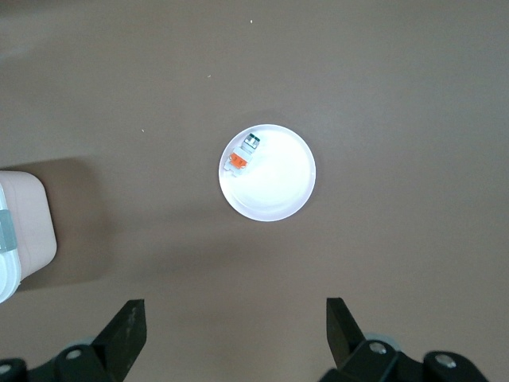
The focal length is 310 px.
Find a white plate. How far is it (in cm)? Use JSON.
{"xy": [278, 187], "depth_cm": 60.4}
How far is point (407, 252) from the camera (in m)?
0.61
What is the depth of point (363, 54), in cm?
57.6
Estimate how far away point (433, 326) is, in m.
0.62
